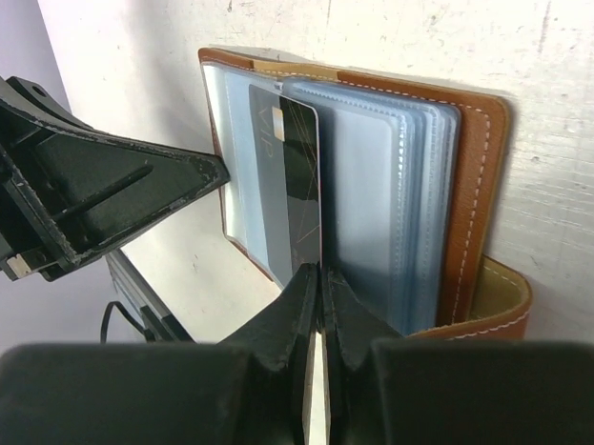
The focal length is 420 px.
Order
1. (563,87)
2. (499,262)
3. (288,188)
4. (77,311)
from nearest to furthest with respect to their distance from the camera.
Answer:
(563,87) < (499,262) < (288,188) < (77,311)

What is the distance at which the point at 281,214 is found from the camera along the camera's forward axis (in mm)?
165

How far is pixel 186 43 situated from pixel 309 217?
5.27 inches

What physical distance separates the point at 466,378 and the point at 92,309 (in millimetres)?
804

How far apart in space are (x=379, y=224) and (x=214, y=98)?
11.0cm

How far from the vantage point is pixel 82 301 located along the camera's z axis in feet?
2.364

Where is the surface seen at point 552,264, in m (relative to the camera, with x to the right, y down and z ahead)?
(0.061, 0.010, 0.095)

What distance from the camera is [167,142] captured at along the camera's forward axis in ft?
0.966

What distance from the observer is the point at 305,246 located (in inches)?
6.06

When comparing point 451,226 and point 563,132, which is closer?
point 563,132

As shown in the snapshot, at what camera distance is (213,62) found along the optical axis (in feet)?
0.619

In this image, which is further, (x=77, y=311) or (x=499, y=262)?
(x=77, y=311)

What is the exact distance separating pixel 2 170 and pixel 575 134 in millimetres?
218

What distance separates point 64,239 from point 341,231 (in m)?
0.137

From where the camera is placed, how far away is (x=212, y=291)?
1.049 ft

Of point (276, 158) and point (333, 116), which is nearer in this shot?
point (333, 116)

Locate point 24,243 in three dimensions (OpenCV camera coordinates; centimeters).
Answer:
(-12.3, 1.0, 19.6)

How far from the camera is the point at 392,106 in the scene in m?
0.104

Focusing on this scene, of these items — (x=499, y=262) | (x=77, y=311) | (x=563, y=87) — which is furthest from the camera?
(x=77, y=311)

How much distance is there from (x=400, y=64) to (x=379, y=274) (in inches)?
2.42

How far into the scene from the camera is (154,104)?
292 millimetres

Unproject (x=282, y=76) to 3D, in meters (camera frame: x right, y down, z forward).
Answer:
(-0.005, -0.052, 0.148)

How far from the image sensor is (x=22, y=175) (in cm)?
19.5
